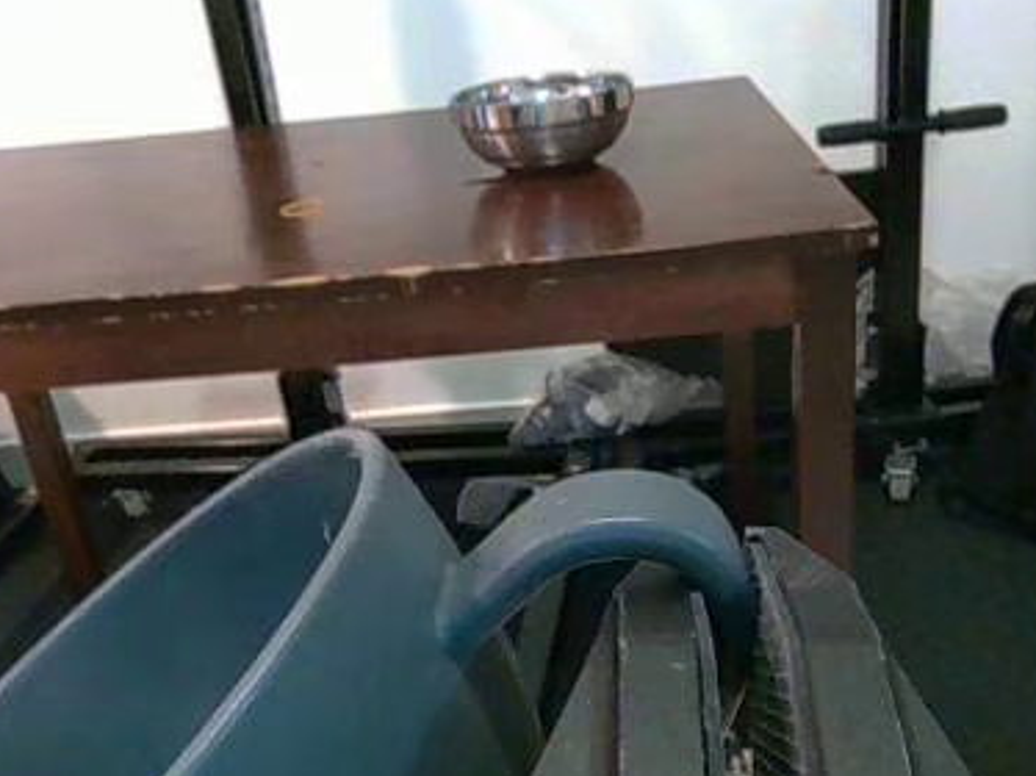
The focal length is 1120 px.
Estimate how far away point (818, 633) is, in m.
0.09
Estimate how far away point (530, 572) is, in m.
0.11
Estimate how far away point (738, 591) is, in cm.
9.7
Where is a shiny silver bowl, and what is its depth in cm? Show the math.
Location: (541, 120)
Endpoints: (460, 131), (628, 113)
Span in pixels = √((628 - 460)² + (131 - 113)²) = 169 px
Real span ≈ 14.0 cm
Depth = focal length · real span / span in pixels = 1120 · 14.0 / 169 = 92.8 cm
